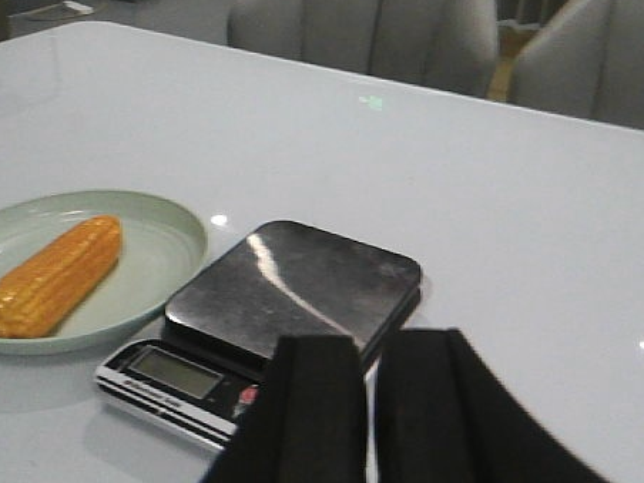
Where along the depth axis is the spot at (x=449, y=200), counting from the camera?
66.4 cm
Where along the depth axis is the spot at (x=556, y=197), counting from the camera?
67.3 cm
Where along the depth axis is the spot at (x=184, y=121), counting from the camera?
81.1 cm
